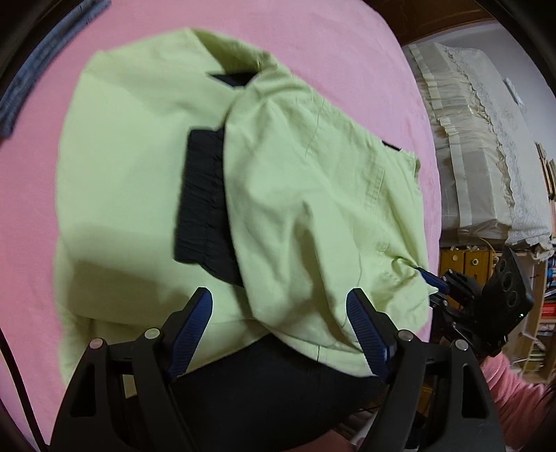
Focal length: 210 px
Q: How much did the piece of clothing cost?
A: The photo can't tell me that.
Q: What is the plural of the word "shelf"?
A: The plural of "shelf" is "shelves".
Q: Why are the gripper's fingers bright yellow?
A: They aren't yellow; they're black.
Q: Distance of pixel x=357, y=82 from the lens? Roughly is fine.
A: 287 millimetres
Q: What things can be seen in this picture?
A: A light-green garment with black parts on a pink surface, black gripper fingers, a second black device, and some wooden furniture are in view.
